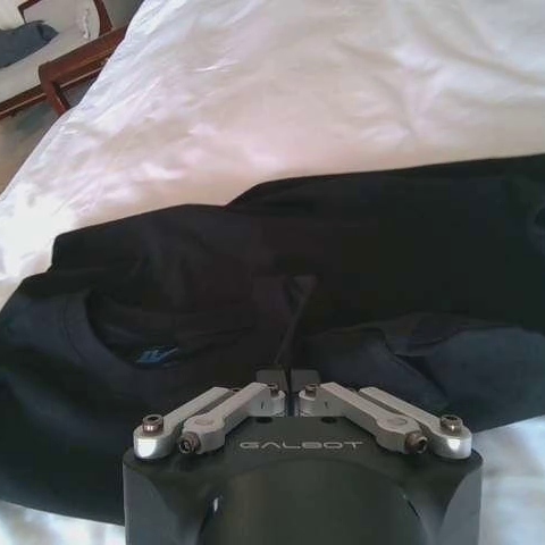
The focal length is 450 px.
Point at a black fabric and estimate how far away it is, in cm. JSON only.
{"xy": [13, 44], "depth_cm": 310.6}
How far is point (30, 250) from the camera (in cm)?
57.9
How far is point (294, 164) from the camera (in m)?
0.471
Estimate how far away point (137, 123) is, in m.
0.698
